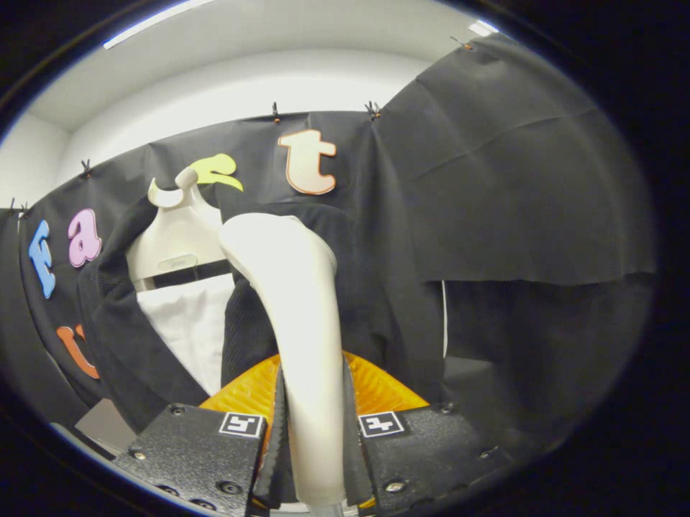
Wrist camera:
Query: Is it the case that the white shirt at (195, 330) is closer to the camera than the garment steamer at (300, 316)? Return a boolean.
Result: False
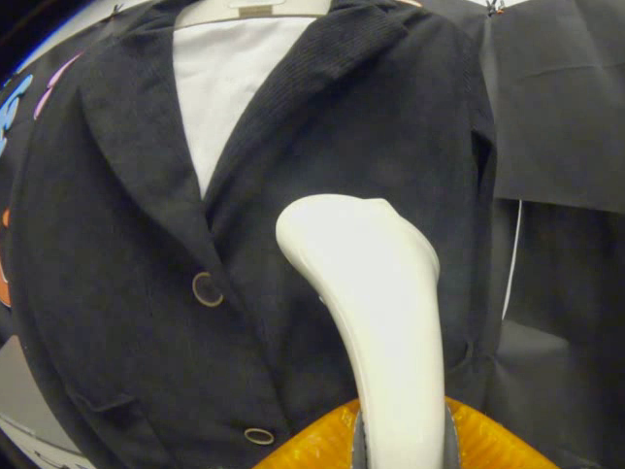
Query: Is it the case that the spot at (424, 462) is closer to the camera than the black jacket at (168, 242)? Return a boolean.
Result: True
